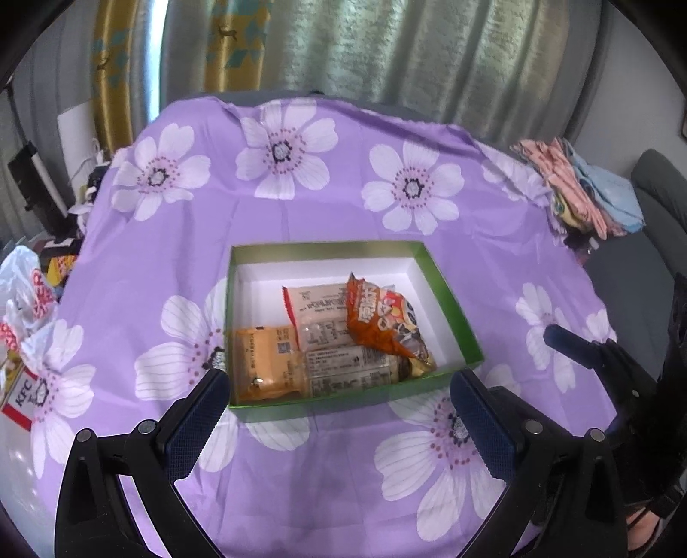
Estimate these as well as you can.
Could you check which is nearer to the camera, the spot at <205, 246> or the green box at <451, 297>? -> green box at <451, 297>
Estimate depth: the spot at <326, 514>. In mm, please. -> 193
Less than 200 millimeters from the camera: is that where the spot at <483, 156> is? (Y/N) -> N
